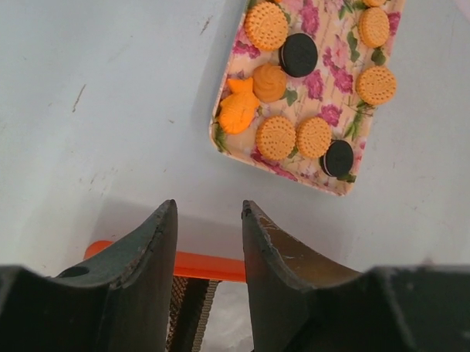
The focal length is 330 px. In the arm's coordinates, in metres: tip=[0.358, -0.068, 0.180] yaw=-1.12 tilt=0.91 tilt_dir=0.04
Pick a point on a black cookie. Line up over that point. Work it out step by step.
Black cookie: at (298, 51)
Spot straight below the gripper: (124, 176)
Offset right in the image ≈ 0.181 m
Offset up in the image ≈ 0.127 m
Image right, in the arm's axes = (cos(yaw), sin(yaw)) = (cos(-1.12), sin(-1.12)) = (0.436, -0.900)
Image up, in the arm's axes = (-sin(yaw), cos(yaw)) = (0.900, 0.436)
Move = offset right × image right + offset up × image up = 0.181 × (0.436, -0.900) + 0.127 × (0.900, 0.436) = (0.193, -0.108) m
Goal = tip + move = (0.358, -0.068) + (0.193, -0.108) = (0.551, -0.176) m
Distance to move = √(0.193² + (-0.108)²) = 0.221 m
Lined up already (within 0.02 m)? 0.221 ≥ 0.02, so no
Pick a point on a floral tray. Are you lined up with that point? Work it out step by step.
Floral tray: at (322, 6)
Spot straight below the gripper: (124, 176)
Offset right in the image ≈ 0.228 m
Offset up in the image ≈ 0.185 m
Image right, in the arm's axes = (cos(yaw), sin(yaw)) = (cos(-1.12), sin(-1.12)) = (0.436, -0.900)
Image up, in the arm's axes = (-sin(yaw), cos(yaw)) = (0.900, 0.436)
Move = offset right × image right + offset up × image up = 0.228 × (0.436, -0.900) + 0.185 × (0.900, 0.436) = (0.266, -0.125) m
Goal = tip + move = (0.358, -0.068) + (0.266, -0.125) = (0.624, -0.193) m
Distance to move = √(0.266² + (-0.125)²) = 0.294 m
Lined up (within 0.02 m)? 0.294 ≥ 0.02, so no
